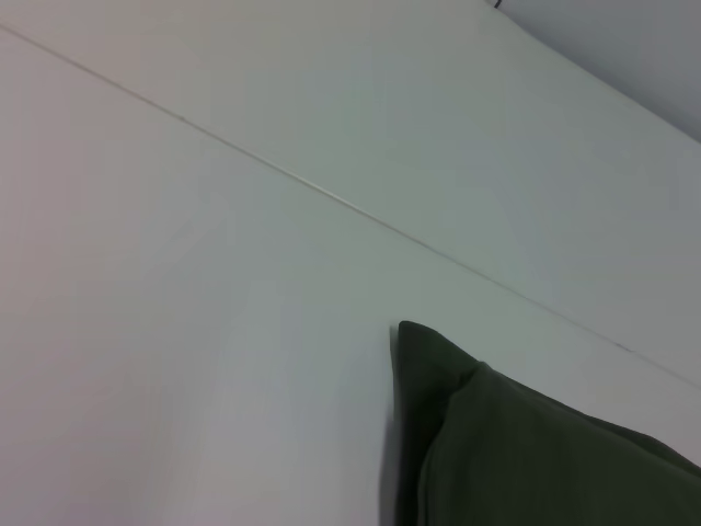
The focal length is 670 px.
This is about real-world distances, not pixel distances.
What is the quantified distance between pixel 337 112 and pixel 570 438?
9.69 inches

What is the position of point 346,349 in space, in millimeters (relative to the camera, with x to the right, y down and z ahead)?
(1, 34, 274)

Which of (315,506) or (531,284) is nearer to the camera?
(315,506)

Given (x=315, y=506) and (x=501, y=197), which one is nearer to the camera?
(x=315, y=506)

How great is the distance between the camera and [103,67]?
1.082 ft

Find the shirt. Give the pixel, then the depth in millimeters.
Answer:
(515,449), 270 millimeters

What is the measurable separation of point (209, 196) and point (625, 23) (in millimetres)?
753

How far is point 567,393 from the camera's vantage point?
1.094 feet

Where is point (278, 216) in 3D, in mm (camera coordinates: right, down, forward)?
(-30, -24, 315)

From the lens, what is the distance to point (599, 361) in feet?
1.222

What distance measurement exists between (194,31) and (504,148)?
0.848ft

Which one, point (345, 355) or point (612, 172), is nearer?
point (345, 355)

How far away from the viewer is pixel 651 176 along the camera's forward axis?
69.0cm

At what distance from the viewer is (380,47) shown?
55.5 cm

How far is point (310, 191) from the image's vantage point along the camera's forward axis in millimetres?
346

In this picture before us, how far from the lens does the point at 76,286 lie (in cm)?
22.9

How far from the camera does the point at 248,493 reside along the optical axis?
20.6cm

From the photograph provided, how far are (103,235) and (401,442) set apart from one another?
13.6 centimetres
